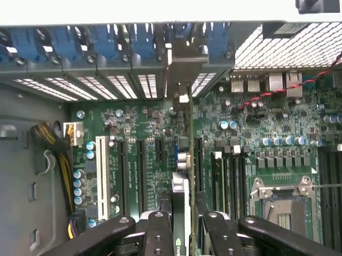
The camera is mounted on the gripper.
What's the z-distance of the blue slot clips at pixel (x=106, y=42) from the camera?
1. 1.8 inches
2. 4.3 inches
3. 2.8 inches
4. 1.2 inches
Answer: 2.
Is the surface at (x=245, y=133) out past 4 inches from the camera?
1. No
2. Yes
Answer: 2.
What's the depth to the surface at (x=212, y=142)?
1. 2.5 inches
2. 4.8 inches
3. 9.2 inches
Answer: 3.
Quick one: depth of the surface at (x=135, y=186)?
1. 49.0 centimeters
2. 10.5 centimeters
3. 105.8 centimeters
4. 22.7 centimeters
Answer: 4.
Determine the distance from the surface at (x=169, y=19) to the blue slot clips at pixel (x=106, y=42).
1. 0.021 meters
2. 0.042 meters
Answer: 2.
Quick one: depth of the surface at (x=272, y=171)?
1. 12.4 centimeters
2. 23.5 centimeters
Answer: 2.
